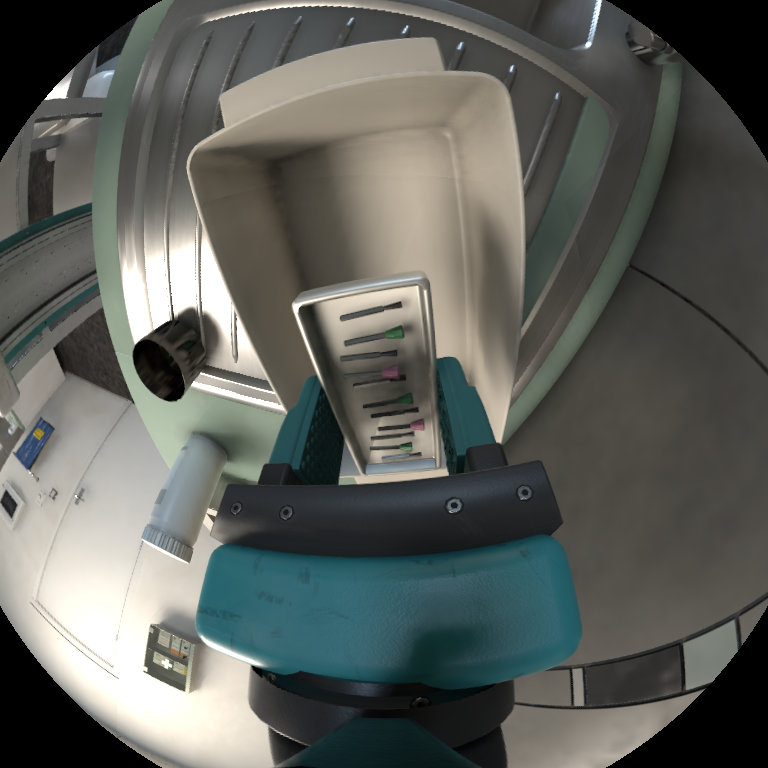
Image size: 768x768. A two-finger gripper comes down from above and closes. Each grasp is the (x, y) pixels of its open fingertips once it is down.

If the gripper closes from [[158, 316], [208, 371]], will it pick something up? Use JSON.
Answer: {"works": true}

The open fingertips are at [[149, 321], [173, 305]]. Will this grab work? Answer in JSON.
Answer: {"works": false, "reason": "slips"}

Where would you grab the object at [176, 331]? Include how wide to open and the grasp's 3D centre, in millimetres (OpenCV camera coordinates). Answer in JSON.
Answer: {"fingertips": [[162, 315], [207, 377]], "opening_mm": 89, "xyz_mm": [-219, -40, 235]}

